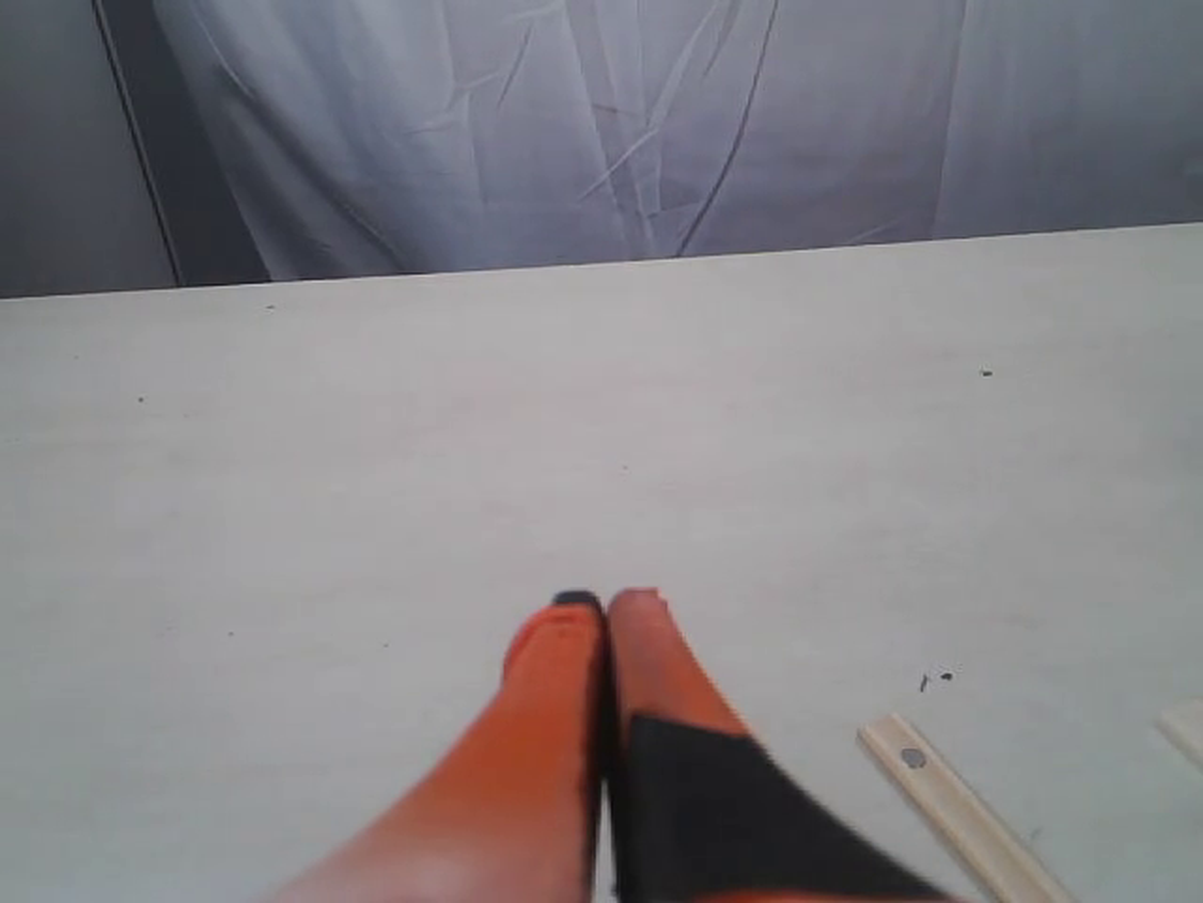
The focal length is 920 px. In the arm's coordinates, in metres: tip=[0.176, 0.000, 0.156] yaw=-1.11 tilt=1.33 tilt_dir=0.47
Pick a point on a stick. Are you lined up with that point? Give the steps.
Stick: pixel (974, 832)
Spot straight below the gripper: below the image
Gap right in the image ≈ 0.112 m
Gap up in the image ≈ 0.087 m
Image right, in the arm's axes = (cos(yaw), sin(yaw)) = (cos(-1.11), sin(-1.11)) = (0.445, -0.896)
Image up, in the arm's axes = (-sin(yaw), cos(yaw)) = (0.896, 0.445)
Move = gap right × image right + gap up × image up = 0.112 × (0.445, -0.896) + 0.087 × (0.896, 0.445) = (0.128, -0.062) m
Goal = tip + move = (0.176, 0.000) + (0.128, -0.062) = (0.304, -0.062) m
Distance to move = √(0.128² + (-0.062)²) = 0.142 m
Lined up (within 0.02 m)? 0.142 ≥ 0.02, so no
